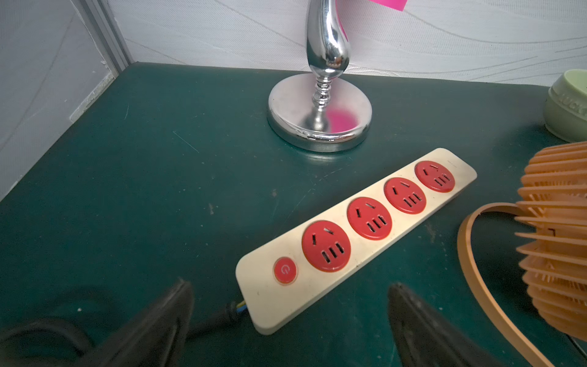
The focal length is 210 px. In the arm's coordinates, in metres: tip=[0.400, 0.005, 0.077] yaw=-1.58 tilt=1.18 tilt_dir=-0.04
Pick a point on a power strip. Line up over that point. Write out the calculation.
Power strip: at (294, 269)
Spot straight below the gripper: (286, 311)
Error right in the image ≈ 0.005 m
Error up in the image ≈ 0.022 m
Image right, in the arm's axes = (cos(yaw), sin(yaw)) = (cos(-1.58), sin(-1.58)) = (-0.009, -1.000)
Image up, in the arm's axes = (-sin(yaw), cos(yaw)) = (1.000, -0.009)
Move = error right × image right + error up × image up = 0.005 × (-0.009, -1.000) + 0.022 × (1.000, -0.009) = (0.022, -0.005) m
Target = tip + move = (0.400, 0.005) + (0.022, -0.005) = (0.422, 0.000) m
Length of the move = √(0.022² + (-0.005)²) = 0.023 m
Already lined up (within 0.02 m)? 0.023 ≥ 0.02, so no
